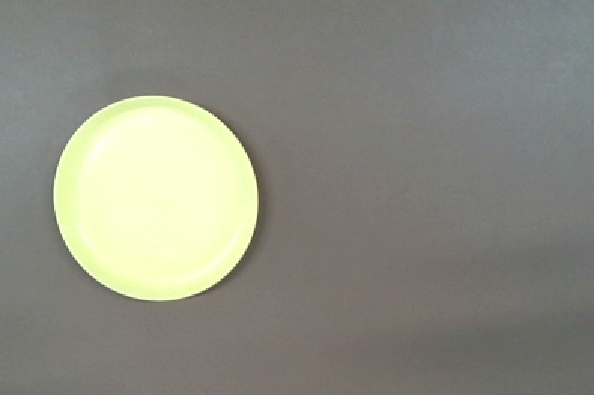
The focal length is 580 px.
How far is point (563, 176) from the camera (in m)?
0.52
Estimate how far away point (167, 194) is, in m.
0.53
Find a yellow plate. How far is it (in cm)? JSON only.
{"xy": [155, 186], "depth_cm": 53.0}
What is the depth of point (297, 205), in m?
0.53
